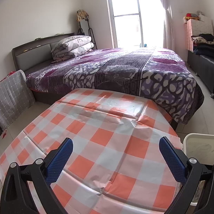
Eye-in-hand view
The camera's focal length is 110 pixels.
From the lens, the checked tablecloth at <101, 133> is about 32.6 cm away.
Of the two, the spot at pixel <79, 77> and the purple bed at <118, 71>, the one nearest the camera is the purple bed at <118, 71>.
The estimated depth of the spot at pixel <179, 48> from the camera is 164.1 cm.
The real-world distance between the spot at pixel <107, 98> and the checked tablecloth at <101, 133> is approximately 19.5 cm.
The spot at pixel <179, 48> lies at a distance from the purple bed at <118, 71> of about 211.9 cm.
By my estimate, the spot at pixel <168, 101> is 42.4 cm from the camera.
As for the spot at pixel <204, 104> and the spot at pixel <135, 48>, the farther away is the spot at pixel <135, 48>.
The z-distance from the camera to the spot at pixel <105, 47> is 247.0 cm.
